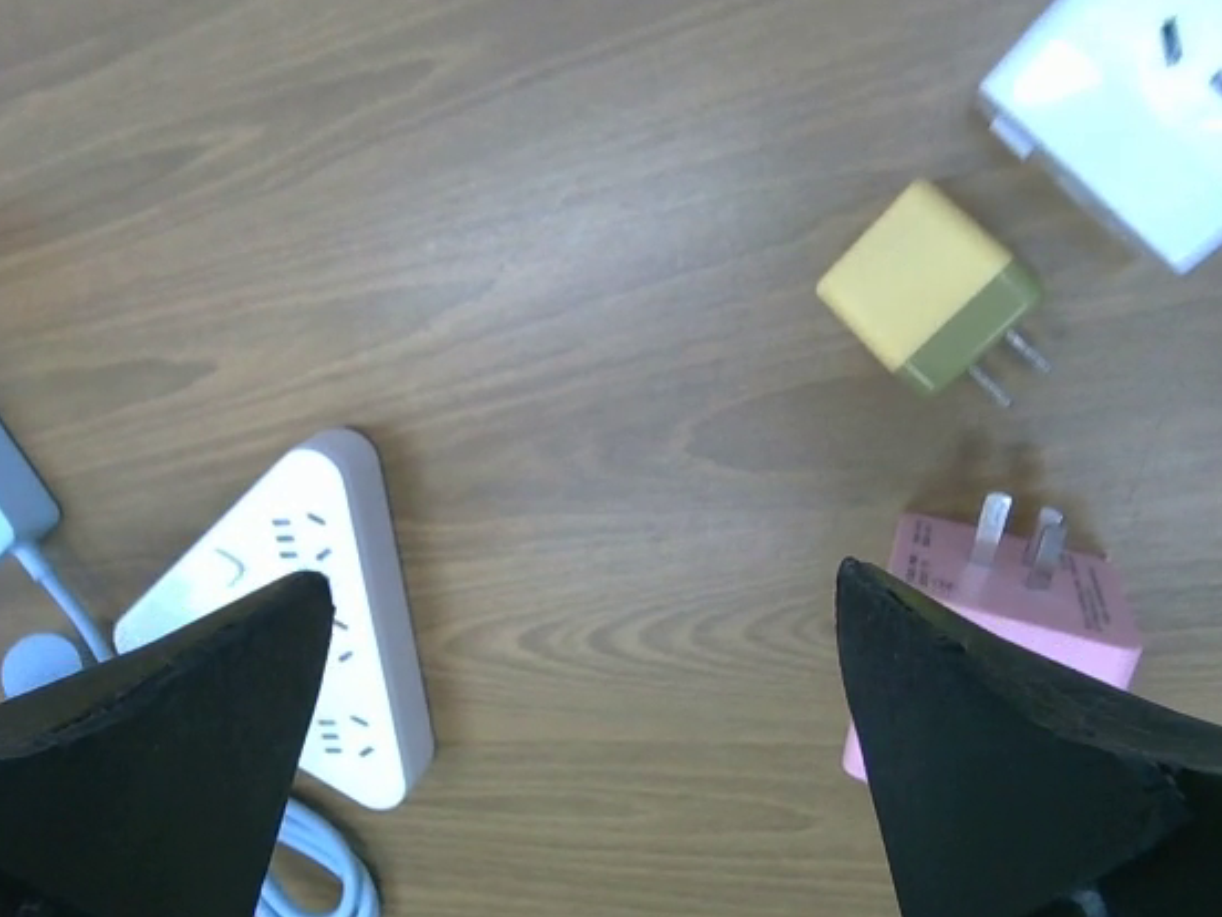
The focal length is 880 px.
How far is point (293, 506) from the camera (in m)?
0.32
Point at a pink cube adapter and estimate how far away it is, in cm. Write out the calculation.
Location: (1006, 599)
Edges: (910, 514), (1136, 627)
Apparent span = sqrt((1136 - 910)^2 + (627 - 514)^2) = 253 px
Real span: about 6.8 cm
Depth = focal length * real span / apparent span = 880 * 6.8 / 253 = 23.7 cm
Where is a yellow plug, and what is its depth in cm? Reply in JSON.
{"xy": [928, 289], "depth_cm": 22.4}
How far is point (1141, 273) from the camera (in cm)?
22.9
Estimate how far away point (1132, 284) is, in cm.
23.0
